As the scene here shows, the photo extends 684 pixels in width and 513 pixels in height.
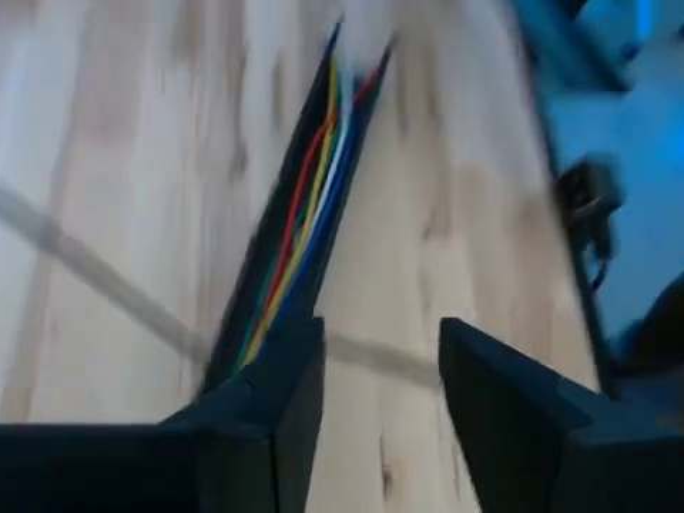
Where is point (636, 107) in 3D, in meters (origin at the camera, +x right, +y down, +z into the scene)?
(1.002, -0.507, 1.567)

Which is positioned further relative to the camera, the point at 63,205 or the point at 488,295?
the point at 488,295

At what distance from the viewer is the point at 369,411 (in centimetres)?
31.8

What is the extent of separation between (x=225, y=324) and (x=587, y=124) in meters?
1.482

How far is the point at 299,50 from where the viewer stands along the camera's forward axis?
41.9cm

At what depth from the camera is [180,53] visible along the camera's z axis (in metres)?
0.392

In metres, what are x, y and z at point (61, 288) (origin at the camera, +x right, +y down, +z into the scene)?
(-0.186, 0.021, 0.303)

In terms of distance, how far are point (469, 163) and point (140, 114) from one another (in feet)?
0.917

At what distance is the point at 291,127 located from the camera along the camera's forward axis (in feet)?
1.270

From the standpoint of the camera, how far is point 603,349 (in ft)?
1.227

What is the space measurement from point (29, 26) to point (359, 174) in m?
0.292

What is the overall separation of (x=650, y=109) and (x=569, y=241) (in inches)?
60.94

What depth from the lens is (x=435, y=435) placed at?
12.66 inches

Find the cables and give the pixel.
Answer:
(308, 218)

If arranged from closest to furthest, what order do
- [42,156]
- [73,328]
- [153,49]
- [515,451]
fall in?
[515,451], [73,328], [42,156], [153,49]

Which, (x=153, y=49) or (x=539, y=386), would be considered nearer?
(x=539, y=386)

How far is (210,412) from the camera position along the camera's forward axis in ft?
0.202

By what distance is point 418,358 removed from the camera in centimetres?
33.9
